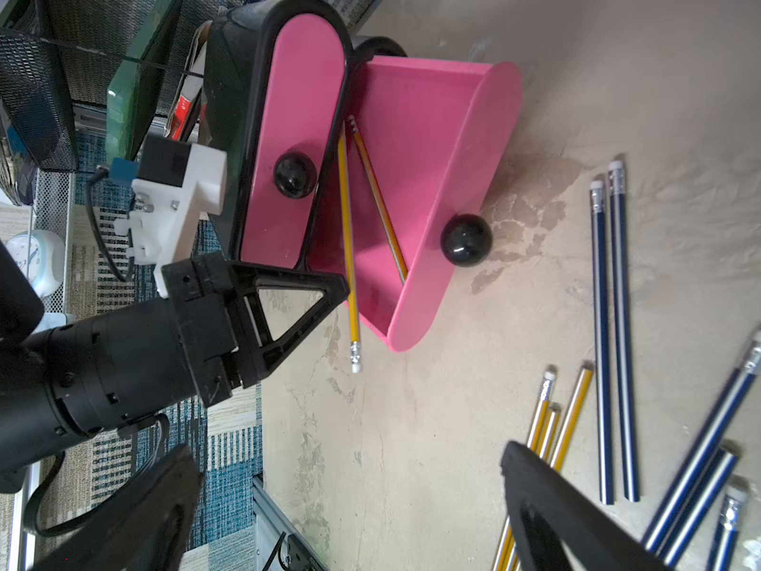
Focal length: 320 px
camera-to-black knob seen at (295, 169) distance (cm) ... 22.7
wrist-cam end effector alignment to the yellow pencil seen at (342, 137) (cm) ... left by 0.7; up by 6.9
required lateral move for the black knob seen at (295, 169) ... left
